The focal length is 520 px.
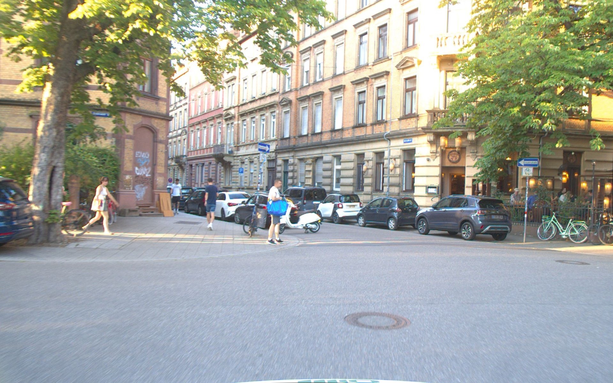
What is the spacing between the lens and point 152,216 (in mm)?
23494

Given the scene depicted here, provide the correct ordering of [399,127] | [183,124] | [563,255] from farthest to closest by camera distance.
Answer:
1. [183,124]
2. [399,127]
3. [563,255]

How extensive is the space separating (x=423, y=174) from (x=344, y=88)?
31.9ft

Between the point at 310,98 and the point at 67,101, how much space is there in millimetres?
25769

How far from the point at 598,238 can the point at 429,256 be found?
9345mm

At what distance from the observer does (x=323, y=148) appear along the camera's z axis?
1402 inches

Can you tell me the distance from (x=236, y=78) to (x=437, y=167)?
29.9 metres

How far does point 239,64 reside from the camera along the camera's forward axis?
1193 cm

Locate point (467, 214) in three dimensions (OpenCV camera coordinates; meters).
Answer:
(5.67, 0.92, 18.74)

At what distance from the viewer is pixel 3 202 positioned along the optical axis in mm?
10761

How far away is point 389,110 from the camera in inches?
1153

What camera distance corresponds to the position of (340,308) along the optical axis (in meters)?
6.69

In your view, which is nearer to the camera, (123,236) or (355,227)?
(123,236)

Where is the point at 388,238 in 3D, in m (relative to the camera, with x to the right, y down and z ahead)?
(2.67, 1.65, 17.83)

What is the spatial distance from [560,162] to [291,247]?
678 inches

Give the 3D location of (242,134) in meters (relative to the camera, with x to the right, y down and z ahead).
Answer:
(-6.63, -4.96, 49.46)

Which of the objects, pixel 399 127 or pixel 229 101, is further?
pixel 229 101

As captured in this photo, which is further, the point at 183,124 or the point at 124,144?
the point at 183,124

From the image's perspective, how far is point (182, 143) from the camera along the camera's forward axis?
6790 cm

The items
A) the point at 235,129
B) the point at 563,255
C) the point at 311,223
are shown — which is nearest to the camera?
the point at 563,255

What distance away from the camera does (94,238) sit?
14008mm

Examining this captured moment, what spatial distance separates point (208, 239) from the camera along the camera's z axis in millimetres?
15424

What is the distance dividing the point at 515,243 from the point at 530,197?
3700mm
